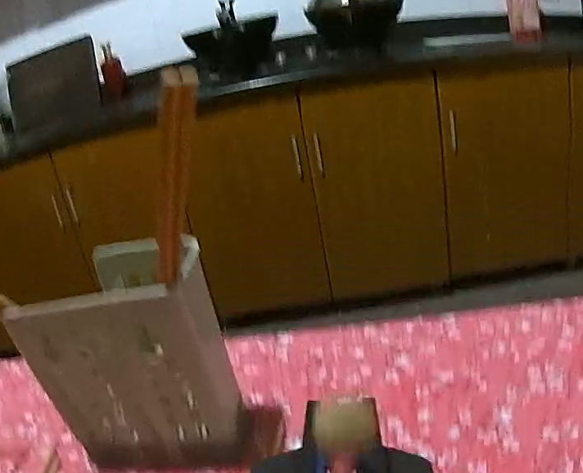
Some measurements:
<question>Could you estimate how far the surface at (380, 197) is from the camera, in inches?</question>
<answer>56.4 in</answer>
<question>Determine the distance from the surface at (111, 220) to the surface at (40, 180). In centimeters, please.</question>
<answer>27.0 cm</answer>
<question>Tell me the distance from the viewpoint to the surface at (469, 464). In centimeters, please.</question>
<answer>27.5 cm</answer>
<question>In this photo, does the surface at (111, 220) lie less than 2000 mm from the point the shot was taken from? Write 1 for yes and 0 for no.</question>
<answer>1</answer>
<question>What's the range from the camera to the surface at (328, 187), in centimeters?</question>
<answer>142.6 cm</answer>
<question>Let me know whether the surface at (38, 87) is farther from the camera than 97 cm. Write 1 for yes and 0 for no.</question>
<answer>1</answer>
